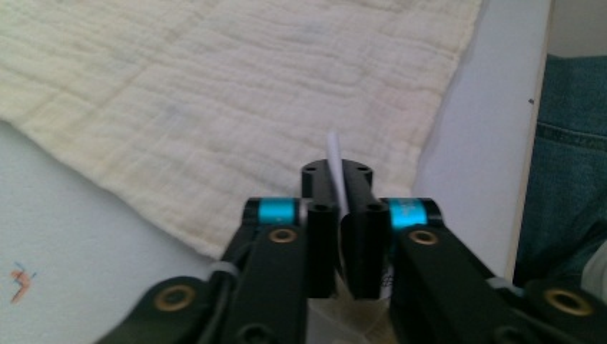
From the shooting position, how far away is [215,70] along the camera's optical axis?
15.8 cm

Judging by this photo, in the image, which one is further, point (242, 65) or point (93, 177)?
point (242, 65)

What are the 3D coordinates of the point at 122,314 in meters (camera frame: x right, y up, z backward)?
(-0.060, -0.047, -0.101)

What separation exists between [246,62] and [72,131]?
86mm

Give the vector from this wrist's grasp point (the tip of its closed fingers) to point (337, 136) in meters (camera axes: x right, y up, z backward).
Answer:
(0.005, 0.023, -0.023)

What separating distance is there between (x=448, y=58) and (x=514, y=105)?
42 millimetres

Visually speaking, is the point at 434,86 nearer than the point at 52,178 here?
No

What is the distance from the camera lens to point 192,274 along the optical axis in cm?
10.8

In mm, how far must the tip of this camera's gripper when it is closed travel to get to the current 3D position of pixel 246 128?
52

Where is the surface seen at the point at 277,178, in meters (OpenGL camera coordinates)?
(-0.011, -0.003, -0.128)

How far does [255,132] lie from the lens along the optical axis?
0.14 metres

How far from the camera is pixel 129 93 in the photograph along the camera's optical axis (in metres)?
0.15

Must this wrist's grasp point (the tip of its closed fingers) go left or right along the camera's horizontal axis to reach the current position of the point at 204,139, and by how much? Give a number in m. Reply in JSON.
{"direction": "left", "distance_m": 0.053}

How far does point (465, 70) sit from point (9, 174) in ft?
0.71

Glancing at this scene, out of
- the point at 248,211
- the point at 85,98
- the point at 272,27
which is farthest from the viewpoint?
the point at 272,27

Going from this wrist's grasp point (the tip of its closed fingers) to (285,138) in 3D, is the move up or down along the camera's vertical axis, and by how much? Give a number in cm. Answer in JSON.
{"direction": "up", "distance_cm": 2.2}

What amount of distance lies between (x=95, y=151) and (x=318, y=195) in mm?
105

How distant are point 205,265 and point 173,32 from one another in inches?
5.22

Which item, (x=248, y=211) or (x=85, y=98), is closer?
(x=248, y=211)

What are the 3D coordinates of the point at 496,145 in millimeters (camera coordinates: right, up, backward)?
(88, 12, -142)

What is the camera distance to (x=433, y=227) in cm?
7.6

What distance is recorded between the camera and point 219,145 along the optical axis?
0.444ft

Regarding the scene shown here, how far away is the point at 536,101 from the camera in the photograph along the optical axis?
0.16m

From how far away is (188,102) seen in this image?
14.7 centimetres

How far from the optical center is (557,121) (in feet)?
0.84

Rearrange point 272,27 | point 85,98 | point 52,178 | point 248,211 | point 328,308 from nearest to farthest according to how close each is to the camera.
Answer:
point 248,211, point 328,308, point 52,178, point 85,98, point 272,27

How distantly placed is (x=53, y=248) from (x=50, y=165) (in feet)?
0.12
